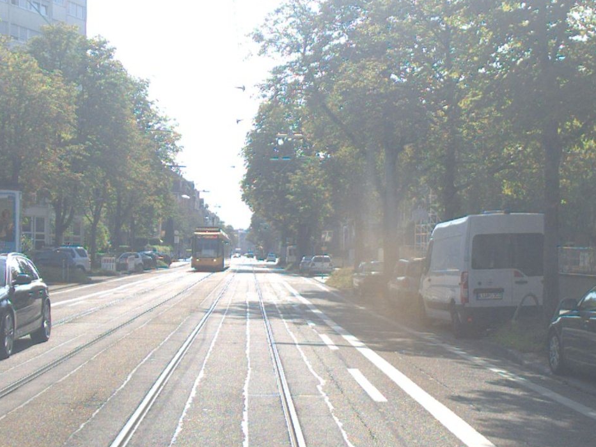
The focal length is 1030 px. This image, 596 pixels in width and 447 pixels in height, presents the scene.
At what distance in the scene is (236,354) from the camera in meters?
15.5

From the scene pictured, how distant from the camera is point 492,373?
14.2m

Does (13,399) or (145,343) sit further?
(145,343)

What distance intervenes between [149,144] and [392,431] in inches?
2615

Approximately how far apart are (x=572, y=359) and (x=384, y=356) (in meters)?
2.85

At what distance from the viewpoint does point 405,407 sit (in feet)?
33.8

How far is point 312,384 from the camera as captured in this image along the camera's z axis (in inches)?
478

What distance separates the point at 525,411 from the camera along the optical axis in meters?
10.7

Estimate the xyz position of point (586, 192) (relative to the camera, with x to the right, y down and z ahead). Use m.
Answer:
(19.98, -1.99, 72.03)

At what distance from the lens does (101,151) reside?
59099 millimetres

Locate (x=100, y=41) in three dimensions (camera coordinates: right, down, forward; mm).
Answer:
(-11815, -10418, 61838)

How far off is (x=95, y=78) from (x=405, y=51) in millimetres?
33662

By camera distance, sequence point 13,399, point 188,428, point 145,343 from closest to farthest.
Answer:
1. point 188,428
2. point 13,399
3. point 145,343

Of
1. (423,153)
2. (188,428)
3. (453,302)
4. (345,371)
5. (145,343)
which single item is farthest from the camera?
(423,153)

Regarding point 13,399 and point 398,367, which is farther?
point 398,367

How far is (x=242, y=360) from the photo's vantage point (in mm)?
14660

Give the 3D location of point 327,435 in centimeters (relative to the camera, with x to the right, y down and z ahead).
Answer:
(25, 172, 876)

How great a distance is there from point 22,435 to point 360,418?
3058 mm

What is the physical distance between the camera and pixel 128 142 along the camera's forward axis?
63537 mm

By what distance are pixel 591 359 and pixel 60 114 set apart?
1516 inches

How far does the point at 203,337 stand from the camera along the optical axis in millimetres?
18820

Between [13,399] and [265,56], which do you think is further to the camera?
[265,56]

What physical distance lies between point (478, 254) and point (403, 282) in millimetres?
9952
